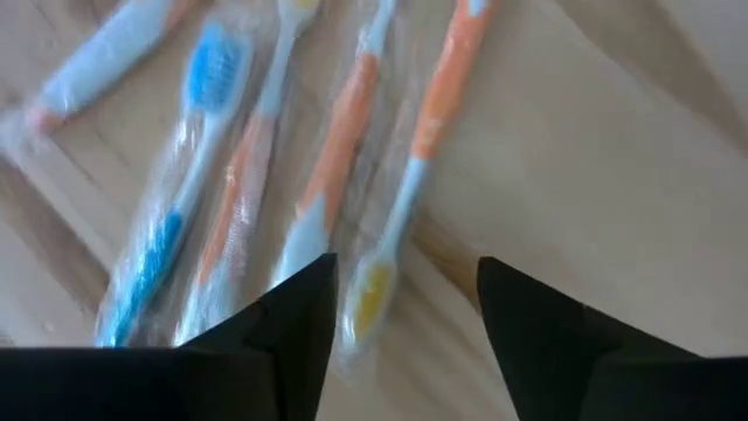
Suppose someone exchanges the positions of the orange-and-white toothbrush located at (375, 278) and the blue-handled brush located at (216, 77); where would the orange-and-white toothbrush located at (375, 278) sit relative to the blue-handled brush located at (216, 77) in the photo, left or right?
Left
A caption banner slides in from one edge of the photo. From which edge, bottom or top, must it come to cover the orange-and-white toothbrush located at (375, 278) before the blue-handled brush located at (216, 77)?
Bottom
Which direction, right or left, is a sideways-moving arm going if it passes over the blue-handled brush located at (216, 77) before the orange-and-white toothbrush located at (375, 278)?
Right
